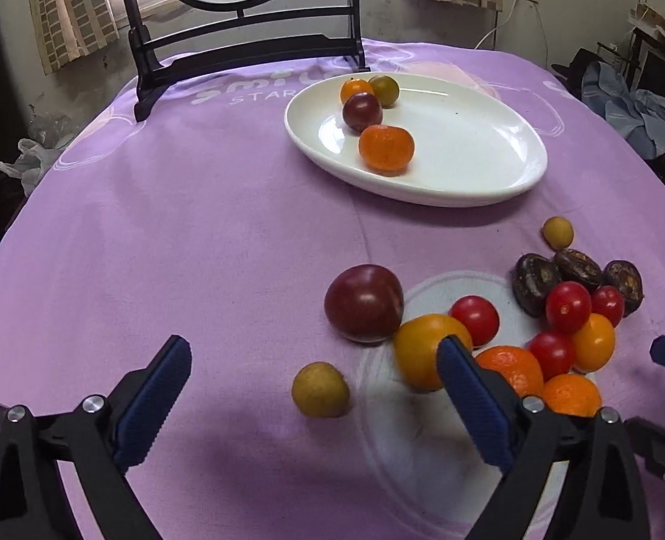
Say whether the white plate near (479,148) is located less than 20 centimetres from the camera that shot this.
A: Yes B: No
B
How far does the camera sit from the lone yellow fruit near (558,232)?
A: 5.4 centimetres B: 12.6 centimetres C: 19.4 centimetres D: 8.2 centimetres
C
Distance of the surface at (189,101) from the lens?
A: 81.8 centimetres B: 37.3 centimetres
B
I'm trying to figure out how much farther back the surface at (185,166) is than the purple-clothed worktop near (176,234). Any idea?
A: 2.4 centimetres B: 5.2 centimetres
B
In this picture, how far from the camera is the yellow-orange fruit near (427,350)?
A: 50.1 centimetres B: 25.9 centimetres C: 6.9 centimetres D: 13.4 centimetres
D
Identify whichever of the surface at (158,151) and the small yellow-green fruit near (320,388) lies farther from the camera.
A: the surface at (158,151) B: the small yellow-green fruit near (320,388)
A
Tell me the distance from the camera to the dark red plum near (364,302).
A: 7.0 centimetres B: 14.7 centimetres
B
